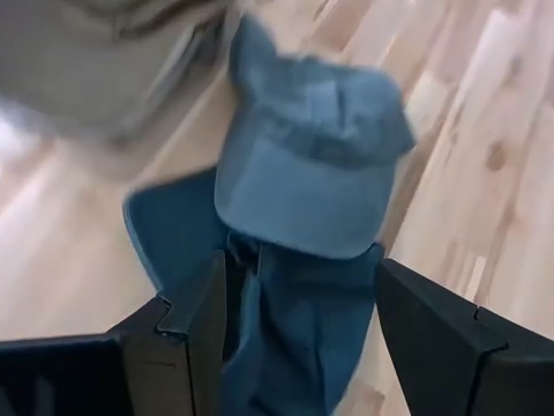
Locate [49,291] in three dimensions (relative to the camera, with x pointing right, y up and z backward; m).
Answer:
(-0.183, -0.067, -0.303)

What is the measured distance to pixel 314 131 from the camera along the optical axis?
1.023 feet

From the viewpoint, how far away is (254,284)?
28.3cm

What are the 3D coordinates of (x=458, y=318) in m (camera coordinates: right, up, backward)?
(0.034, -0.021, -0.069)

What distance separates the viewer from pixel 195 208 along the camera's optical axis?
0.31 metres

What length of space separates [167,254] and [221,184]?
0.241 feet

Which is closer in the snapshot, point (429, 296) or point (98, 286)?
point (429, 296)

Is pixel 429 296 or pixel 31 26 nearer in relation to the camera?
pixel 429 296

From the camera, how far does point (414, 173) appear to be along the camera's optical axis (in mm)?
372

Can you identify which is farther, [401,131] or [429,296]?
[401,131]

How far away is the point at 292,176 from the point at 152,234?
4.65 inches

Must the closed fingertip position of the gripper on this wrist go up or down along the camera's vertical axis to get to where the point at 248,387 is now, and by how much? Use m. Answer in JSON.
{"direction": "down", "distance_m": 0.108}

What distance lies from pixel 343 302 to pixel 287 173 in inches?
4.53

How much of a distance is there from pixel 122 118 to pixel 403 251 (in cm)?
27.7

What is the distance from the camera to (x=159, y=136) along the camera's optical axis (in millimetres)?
355

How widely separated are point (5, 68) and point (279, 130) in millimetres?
216

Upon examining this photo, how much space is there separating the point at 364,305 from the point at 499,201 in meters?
0.19

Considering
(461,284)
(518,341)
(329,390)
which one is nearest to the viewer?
(518,341)

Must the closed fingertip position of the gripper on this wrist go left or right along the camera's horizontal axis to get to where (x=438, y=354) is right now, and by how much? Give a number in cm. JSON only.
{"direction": "right", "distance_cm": 1.8}

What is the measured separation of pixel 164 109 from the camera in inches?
14.33

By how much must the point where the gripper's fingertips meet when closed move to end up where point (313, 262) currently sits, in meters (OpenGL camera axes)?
(0.017, -0.025, -0.196)

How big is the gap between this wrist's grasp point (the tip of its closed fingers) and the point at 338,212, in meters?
0.20

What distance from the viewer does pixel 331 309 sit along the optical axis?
0.30 meters

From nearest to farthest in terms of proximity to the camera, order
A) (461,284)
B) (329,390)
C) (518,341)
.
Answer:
(518,341)
(329,390)
(461,284)

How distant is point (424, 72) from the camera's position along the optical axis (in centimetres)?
41.5

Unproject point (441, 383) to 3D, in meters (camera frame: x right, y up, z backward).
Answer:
(0.031, -0.033, -0.070)

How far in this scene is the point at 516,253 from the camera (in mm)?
357
